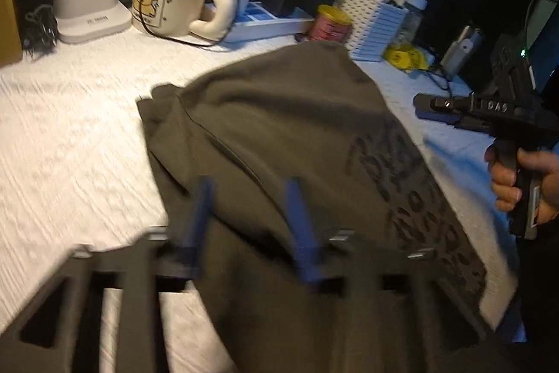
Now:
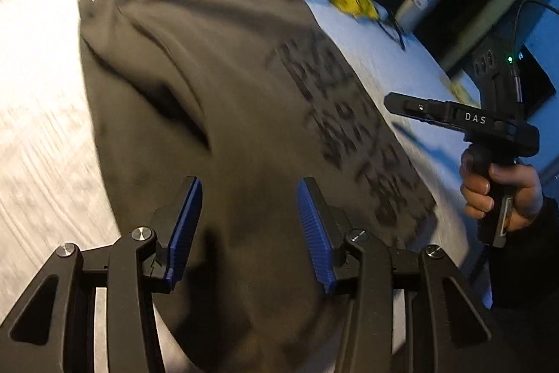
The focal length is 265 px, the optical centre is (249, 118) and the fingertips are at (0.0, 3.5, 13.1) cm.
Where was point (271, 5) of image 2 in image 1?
[344, 93]
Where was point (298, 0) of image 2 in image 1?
[366, 79]
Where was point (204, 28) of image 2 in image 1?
[283, 135]
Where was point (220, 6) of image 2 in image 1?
[296, 103]
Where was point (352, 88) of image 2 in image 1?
[420, 173]
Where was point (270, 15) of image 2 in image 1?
[345, 108]
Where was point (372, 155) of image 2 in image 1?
[438, 241]
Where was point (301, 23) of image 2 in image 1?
[374, 112]
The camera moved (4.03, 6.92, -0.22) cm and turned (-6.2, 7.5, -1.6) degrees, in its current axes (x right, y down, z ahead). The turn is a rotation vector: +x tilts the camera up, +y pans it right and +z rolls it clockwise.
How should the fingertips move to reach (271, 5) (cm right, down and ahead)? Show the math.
Same point in image 1: (344, 93)
Lens distortion: too large to triangulate
Estimated depth ≈ 26.8 cm
Right of the camera ≈ 2.4 cm
Down from the camera ≈ -12.2 cm
From the fingertips = (right, down, depth) - fingertips = (2.4, -12.2, 26.8) - (0.0, 3.5, 13.1) = (2.4, -15.7, 13.7) cm
Between the fingers? no
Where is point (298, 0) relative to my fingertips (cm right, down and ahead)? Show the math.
Same point in image 1: (366, 79)
Lens distortion: too large to triangulate
Estimated depth ≈ 29.2 cm
Right of the camera ≈ 5.9 cm
Down from the camera ≈ -14.2 cm
From the fingertips = (right, down, depth) - fingertips = (5.9, -14.2, 29.2) - (0.0, 3.5, 13.1) = (5.9, -17.7, 16.1) cm
Between the fingers? no
